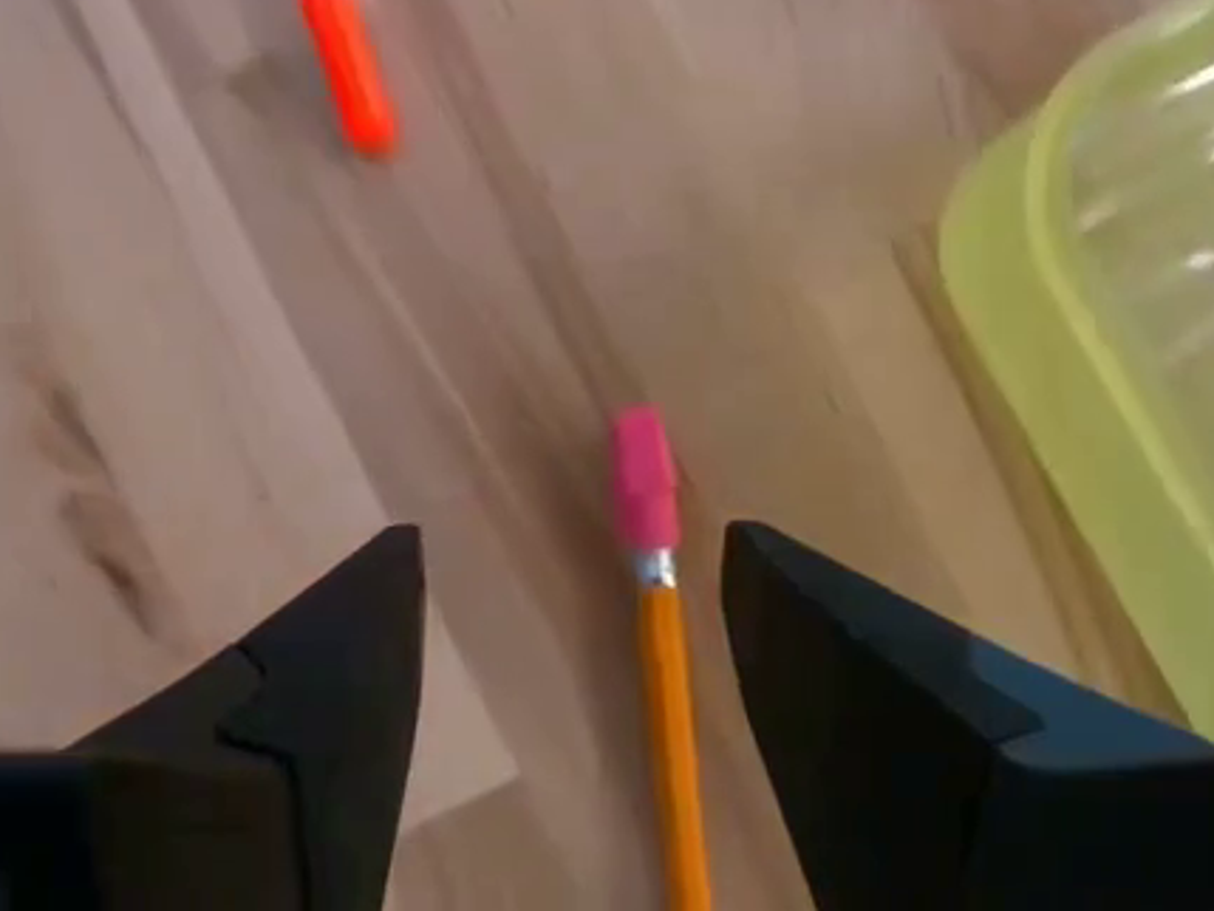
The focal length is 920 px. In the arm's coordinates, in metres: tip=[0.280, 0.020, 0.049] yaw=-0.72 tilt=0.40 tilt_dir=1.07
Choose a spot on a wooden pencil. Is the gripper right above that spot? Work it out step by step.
Wooden pencil: pixel (660, 657)
Spot straight below the gripper: (593, 514)
Error right in the image ~ 0.013 m
Error up in the image ~ -0.025 m
Image right, in the arm's axes = (cos(yaw), sin(yaw)) = (cos(-0.72), sin(-0.72)) = (0.752, -0.659)
Image up, in the arm's axes = (-sin(yaw), cos(yaw)) = (0.659, 0.752)
Move = error right * image right + error up * image up = 0.013 * (0.752, -0.659) + (-0.025) * (0.659, 0.752) = (-0.007, -0.027) m
New position = tip + move = (0.280, 0.020) + (-0.007, -0.027) = (0.273, -0.007) m
Length of the move = sqrt((-0.007)**2 + (-0.027)**2) = 0.028 m
Lined up (within 0.02 m)? 0.028 >= 0.02, so no
